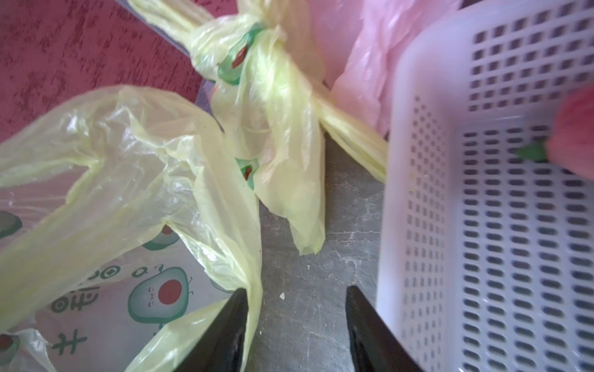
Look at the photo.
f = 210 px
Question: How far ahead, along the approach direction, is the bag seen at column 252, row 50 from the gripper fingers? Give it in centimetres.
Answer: 11.8

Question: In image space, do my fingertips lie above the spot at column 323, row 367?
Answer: yes

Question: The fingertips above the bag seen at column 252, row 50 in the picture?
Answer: no

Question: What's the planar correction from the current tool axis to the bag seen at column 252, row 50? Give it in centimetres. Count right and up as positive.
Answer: (-3.2, 10.0)

